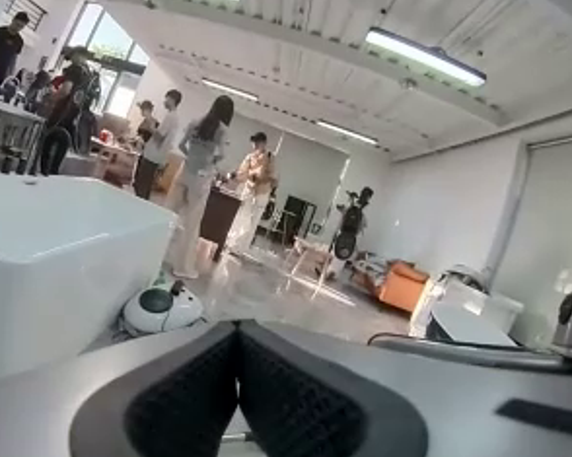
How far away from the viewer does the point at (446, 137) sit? Approximately 460.0 centimetres.
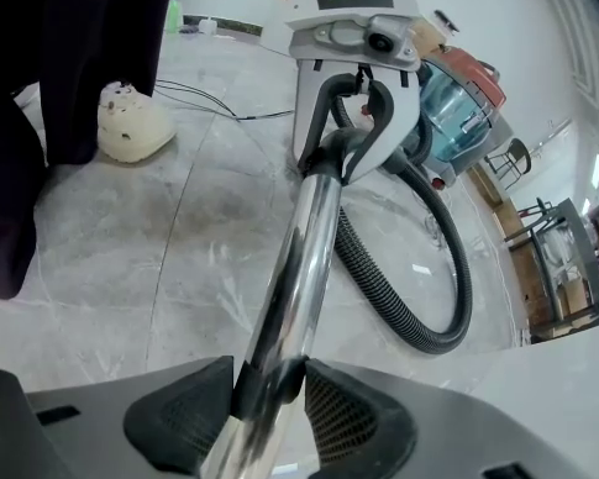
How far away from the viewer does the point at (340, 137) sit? Approximately 19.3 centimetres.
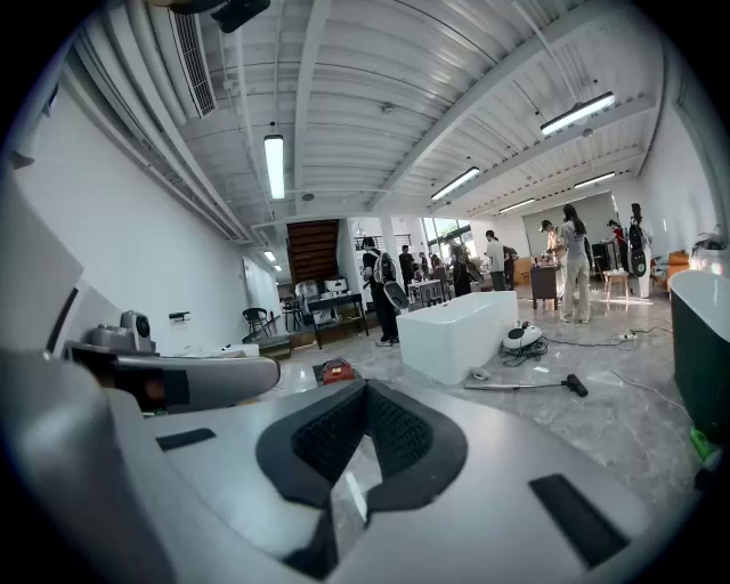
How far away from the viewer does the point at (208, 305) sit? Approximately 207.6 centimetres.
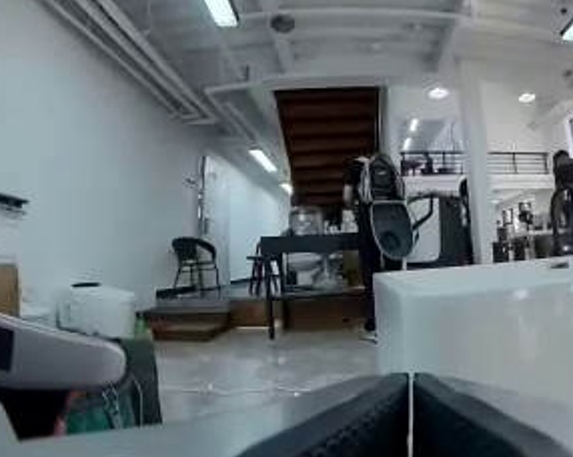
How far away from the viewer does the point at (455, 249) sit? Approximately 301.2 centimetres.
